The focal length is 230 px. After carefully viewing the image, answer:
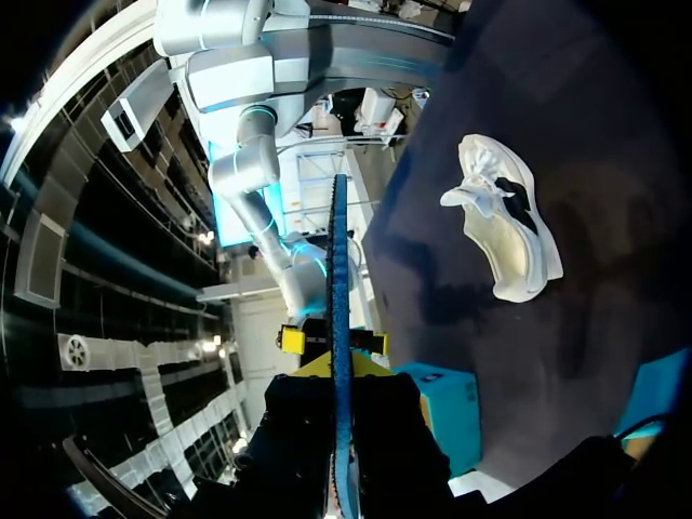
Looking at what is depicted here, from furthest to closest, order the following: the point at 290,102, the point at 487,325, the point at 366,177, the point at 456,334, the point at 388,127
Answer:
the point at 366,177 > the point at 388,127 > the point at 290,102 > the point at 456,334 > the point at 487,325

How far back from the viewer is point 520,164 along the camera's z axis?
0.247 meters

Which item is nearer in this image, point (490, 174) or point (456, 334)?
point (490, 174)

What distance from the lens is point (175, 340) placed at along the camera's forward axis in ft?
14.629

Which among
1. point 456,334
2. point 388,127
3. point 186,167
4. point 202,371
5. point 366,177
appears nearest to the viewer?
point 456,334

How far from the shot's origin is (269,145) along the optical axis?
51.5 cm

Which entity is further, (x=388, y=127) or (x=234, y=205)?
(x=388, y=127)

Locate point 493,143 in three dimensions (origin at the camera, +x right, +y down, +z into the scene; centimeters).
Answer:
(23.9, -19.4, 27.0)

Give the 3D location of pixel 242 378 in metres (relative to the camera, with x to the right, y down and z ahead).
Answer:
(-2.896, 3.266, 5.487)

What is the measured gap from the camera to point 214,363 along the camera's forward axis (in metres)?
5.341

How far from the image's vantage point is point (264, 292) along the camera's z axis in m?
5.418

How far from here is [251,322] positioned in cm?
539.2

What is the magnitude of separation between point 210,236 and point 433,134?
6.735m

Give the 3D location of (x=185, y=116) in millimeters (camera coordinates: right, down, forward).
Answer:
(-3903, -3648, 3697)

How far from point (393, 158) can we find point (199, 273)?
5.919 metres

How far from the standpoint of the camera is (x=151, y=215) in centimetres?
391.2

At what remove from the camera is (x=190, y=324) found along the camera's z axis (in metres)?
5.079

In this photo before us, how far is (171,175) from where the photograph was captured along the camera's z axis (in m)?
4.207

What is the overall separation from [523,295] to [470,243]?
0.223 meters

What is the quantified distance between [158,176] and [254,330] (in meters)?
4.600

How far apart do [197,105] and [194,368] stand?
6584mm

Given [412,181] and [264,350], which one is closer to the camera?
[412,181]

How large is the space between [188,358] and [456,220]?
262.19 inches
